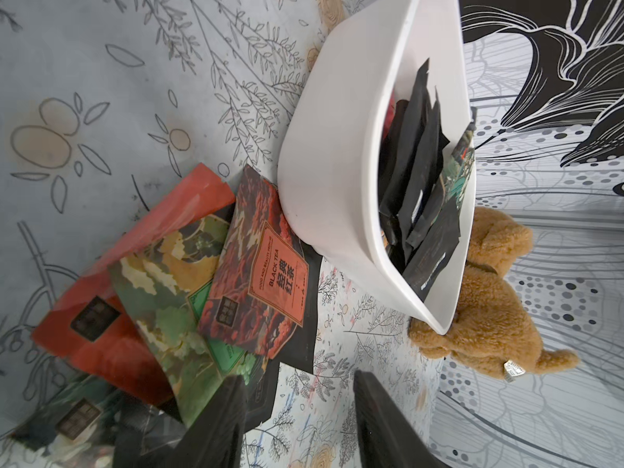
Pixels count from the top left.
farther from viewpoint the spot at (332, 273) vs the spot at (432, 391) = spot at (432, 391)
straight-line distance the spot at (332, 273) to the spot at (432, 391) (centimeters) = 54
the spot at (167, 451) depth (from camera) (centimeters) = 10
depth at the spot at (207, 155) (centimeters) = 12
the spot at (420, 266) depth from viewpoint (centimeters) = 20
